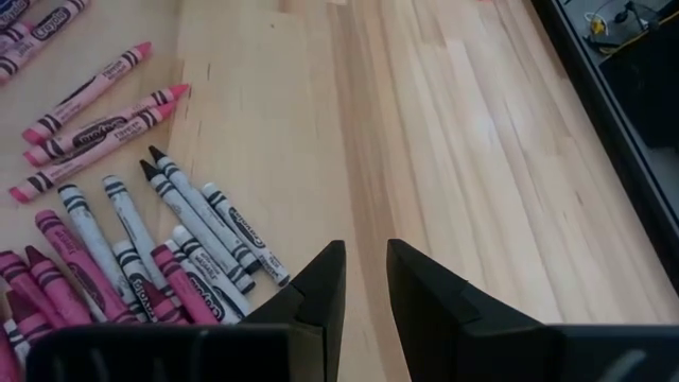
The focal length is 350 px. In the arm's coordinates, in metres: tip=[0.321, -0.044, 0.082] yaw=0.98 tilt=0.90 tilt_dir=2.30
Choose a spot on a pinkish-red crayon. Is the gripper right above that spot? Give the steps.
Pinkish-red crayon: pixel (98, 287)
Spot straight below the gripper: (306, 304)
Offset right in the picture ≈ -0.097 m
Offset up in the picture ≈ -0.001 m
Picture right, in the arm's axes = (cos(yaw), sin(yaw)) = (cos(0.98), sin(0.98)) = (0.557, 0.830)
Picture up, in the arm's axes = (-sin(yaw), cos(yaw)) = (-0.830, 0.557)
Move = offset right × picture right + offset up × picture up = -0.097 × (0.557, 0.830) + (-0.001) × (-0.830, 0.557) = (-0.053, -0.081) m
Target = tip + move = (0.321, -0.044) + (-0.053, -0.081) = (0.268, -0.125) m
Length of the move = √((-0.053)² + (-0.081)²) = 0.097 m
Lined up (within 0.02 m)? 0.097 ≥ 0.02, so no
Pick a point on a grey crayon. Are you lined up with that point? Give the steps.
Grey crayon: pixel (74, 201)
Spot straight below the gripper: (306, 304)
Offset right in the picture ≈ -0.120 m
Offset up in the picture ≈ 0.040 m
Picture right, in the arm's axes = (cos(yaw), sin(yaw)) = (cos(0.98), sin(0.98)) = (0.557, 0.830)
Picture up, in the arm's axes = (-sin(yaw), cos(yaw)) = (-0.830, 0.557)
Move = offset right × picture right + offset up × picture up = -0.120 × (0.557, 0.830) + 0.040 × (-0.830, 0.557) = (-0.100, -0.077) m
Target = tip + move = (0.321, -0.044) + (-0.100, -0.077) = (0.221, -0.121) m
Length of the move = √((-0.100)² + (-0.077)²) = 0.126 m
Lined up (within 0.02 m)? 0.126 ≥ 0.02, so no
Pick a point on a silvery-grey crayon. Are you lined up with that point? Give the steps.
Silvery-grey crayon: pixel (161, 185)
Spot straight below the gripper: (306, 304)
Offset right in the picture ≈ -0.084 m
Offset up in the picture ≈ 0.054 m
Picture right, in the arm's axes = (cos(yaw), sin(yaw)) = (cos(0.98), sin(0.98)) = (0.557, 0.830)
Picture up, in the arm's axes = (-sin(yaw), cos(yaw)) = (-0.830, 0.557)
Move = offset right × picture right + offset up × picture up = -0.084 × (0.557, 0.830) + 0.054 × (-0.830, 0.557) = (-0.092, -0.040) m
Target = tip + move = (0.321, -0.044) + (-0.092, -0.040) = (0.229, -0.084) m
Length of the move = √((-0.092)² + (-0.040)²) = 0.100 m
Lined up (within 0.02 m)? 0.100 ≥ 0.02, so no
